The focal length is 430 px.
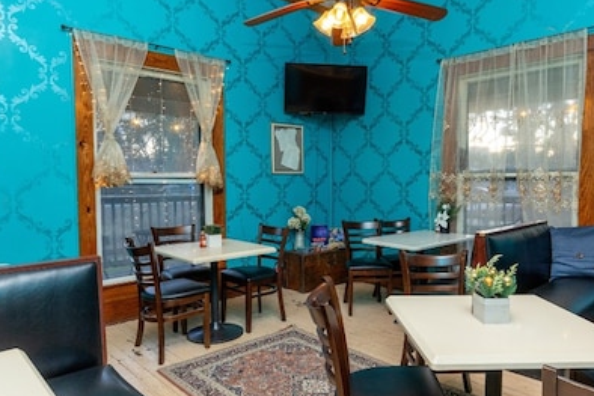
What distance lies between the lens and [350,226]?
4409mm

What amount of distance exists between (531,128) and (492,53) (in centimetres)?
87

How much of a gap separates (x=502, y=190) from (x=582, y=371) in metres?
2.40

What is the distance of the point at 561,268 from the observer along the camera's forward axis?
135 inches

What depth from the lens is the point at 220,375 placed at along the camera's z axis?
2878 mm

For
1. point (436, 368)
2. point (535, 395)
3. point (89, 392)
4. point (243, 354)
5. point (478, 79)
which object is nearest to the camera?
point (436, 368)

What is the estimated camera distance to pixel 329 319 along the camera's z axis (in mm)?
1440

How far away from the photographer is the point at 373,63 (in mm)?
5256

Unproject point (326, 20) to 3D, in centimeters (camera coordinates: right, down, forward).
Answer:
(18, -107, 259)

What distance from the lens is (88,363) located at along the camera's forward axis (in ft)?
7.06

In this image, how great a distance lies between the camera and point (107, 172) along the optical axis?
12.9 ft

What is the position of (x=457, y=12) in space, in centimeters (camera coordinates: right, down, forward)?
(169, -195, 442)

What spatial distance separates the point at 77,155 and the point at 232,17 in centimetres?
222

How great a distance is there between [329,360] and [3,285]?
1468 millimetres

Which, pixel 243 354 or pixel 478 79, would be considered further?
pixel 478 79

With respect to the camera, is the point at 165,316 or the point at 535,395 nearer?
the point at 535,395

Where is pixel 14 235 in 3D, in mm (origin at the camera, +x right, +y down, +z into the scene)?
(-2244, 301, 3565)

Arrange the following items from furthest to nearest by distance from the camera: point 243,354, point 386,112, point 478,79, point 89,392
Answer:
point 386,112 > point 478,79 > point 243,354 > point 89,392

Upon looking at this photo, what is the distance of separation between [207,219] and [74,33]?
82.5 inches

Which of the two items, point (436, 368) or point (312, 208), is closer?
point (436, 368)

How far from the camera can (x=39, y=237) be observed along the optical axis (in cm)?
368

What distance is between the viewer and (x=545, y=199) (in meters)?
3.78

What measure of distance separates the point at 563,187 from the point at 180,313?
135 inches
